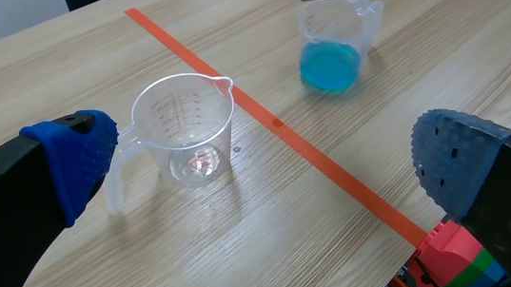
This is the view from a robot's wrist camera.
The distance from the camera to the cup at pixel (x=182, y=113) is 0.393 meters.
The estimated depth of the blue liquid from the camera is 0.443 meters.
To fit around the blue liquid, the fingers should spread 0.072 meters.
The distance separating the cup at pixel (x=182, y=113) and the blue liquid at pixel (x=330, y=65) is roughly 0.184 meters.
